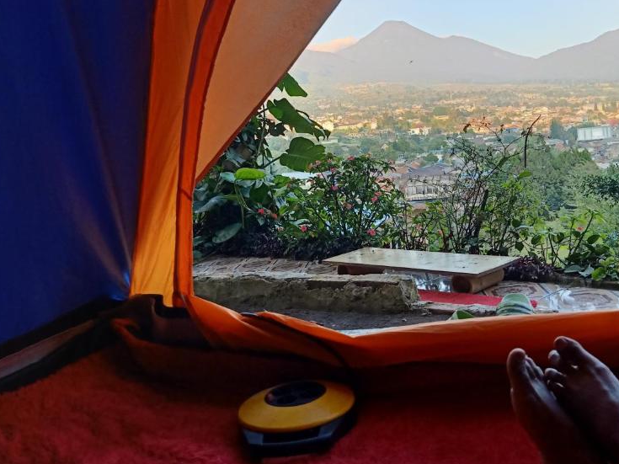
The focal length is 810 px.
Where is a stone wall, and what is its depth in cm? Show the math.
Position in the image: (308, 291)
Edges: (194, 288), (417, 295)
Apparent size = sqrt((417 - 194)^2 + (295 - 288)^2) = 223 px
Physical size ≈ 84.7 cm
Depth = focal length * physical size / apparent size = 810 * 84.7 / 223 = 307.7 cm
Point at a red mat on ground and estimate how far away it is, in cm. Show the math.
Position in the image: (458, 298)
Edges: (419, 296), (499, 301)
Apparent size = sqrt((499 - 419)^2 + (301 - 296)^2) = 80 px
Physical size ≈ 31.2 cm
Depth = focal length * physical size / apparent size = 810 * 31.2 / 80 = 315.9 cm
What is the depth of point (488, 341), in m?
1.933
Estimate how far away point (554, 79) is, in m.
4.554
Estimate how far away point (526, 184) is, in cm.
372.3
